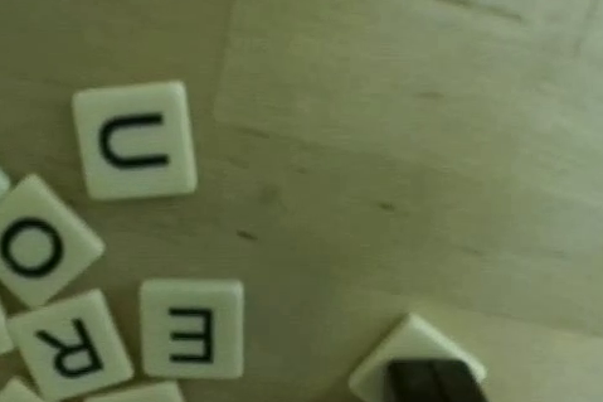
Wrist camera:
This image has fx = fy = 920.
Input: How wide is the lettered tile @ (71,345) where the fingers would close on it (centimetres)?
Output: 1.9 centimetres.
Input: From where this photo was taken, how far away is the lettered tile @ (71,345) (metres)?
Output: 0.171 metres.
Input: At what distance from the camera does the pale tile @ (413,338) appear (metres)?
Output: 0.171 metres.
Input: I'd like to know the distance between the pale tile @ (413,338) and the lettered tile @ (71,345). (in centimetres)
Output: 6.3 centimetres.
